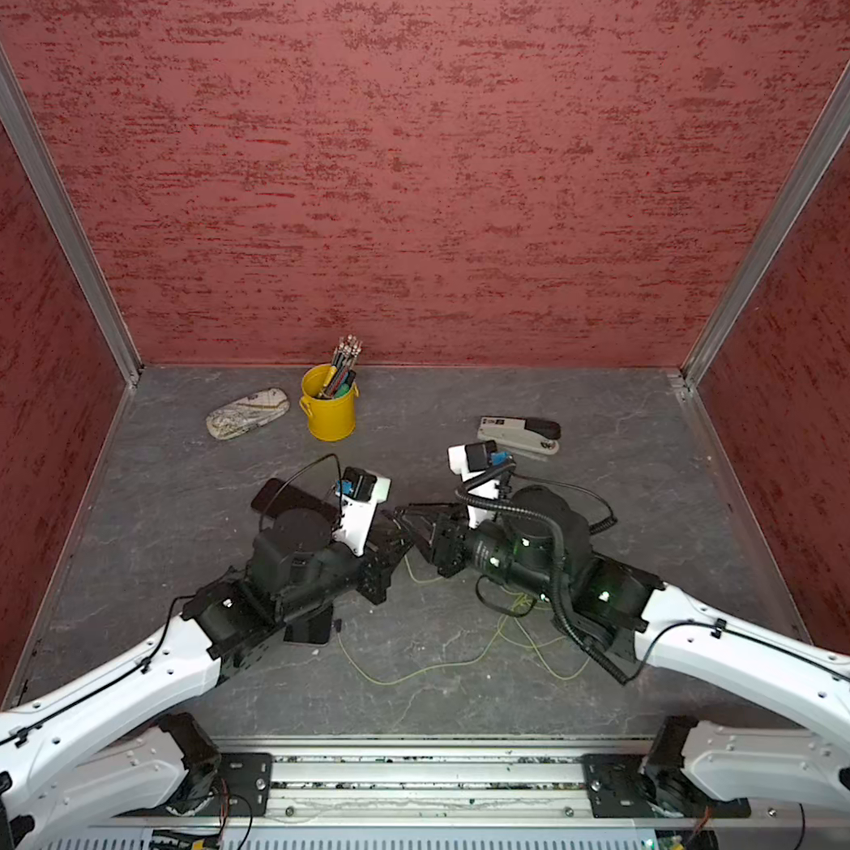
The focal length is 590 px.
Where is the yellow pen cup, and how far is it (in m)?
(332, 420), 1.084 m
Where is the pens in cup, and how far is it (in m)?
(339, 385), 1.049 m
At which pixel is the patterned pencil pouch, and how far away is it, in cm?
(253, 409), 112.2 cm
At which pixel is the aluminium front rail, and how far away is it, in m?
(389, 779), 0.773 m
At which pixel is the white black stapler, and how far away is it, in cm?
(523, 435), 108.9 cm
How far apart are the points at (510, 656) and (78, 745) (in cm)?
60.7
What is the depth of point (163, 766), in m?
0.614
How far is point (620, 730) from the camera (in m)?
0.807
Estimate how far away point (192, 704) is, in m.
0.821
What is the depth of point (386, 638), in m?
0.885
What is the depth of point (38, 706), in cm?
45.6
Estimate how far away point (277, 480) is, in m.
1.061
